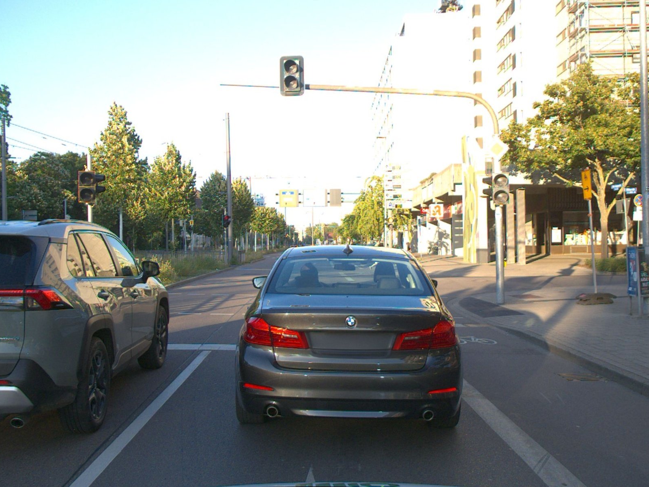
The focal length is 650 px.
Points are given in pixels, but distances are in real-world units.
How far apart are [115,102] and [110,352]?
880 inches

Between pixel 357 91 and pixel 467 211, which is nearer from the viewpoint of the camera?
pixel 357 91

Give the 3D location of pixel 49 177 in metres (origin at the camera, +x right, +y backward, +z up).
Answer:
(-32.54, -76.99, 7.49)

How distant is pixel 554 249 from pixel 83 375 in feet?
154

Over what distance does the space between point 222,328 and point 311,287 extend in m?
6.84

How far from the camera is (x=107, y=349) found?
538cm

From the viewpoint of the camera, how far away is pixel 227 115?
44.6m

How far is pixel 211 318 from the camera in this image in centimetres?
1302

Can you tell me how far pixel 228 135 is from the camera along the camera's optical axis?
147 feet

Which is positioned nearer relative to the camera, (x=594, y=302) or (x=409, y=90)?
(x=594, y=302)

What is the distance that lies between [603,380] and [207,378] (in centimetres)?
451

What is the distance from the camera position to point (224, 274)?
1177 inches

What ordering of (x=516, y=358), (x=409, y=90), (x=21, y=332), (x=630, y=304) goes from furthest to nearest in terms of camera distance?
(x=409, y=90) > (x=630, y=304) > (x=516, y=358) > (x=21, y=332)

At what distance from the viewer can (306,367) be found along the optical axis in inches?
181

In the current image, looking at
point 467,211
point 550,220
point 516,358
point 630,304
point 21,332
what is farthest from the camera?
point 550,220

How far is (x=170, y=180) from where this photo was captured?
34.1 metres

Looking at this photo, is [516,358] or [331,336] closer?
[331,336]

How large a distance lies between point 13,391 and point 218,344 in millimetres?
5642

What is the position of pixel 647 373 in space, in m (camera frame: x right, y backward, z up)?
(3.55, -7.29, -1.36)

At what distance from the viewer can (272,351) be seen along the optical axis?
4.61 meters

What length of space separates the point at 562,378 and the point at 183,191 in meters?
28.5

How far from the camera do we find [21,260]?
4.56 metres

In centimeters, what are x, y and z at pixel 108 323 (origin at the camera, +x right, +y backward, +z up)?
(-175, -529, -62)
